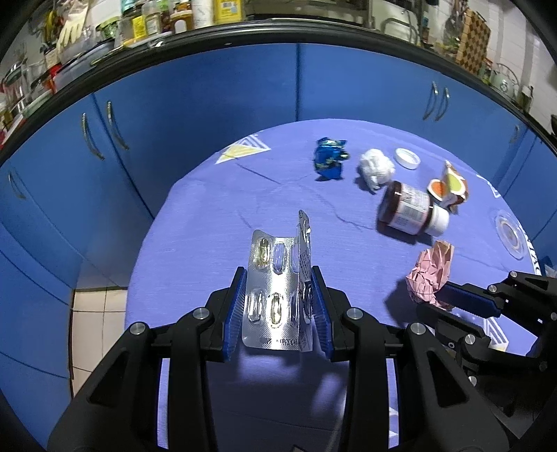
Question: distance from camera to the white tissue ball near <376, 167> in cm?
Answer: roughly 21.5 cm

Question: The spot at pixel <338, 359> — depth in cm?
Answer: roughly 6.5 cm

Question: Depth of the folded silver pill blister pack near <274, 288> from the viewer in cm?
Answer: roughly 11.8 cm

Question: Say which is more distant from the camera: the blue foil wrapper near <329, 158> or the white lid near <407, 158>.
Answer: the white lid

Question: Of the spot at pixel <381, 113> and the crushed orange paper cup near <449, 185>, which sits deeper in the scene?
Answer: the spot at pixel <381, 113>

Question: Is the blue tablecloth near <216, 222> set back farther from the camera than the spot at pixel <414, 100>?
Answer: no

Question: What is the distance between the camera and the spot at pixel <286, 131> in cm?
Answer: roughly 31.4 cm

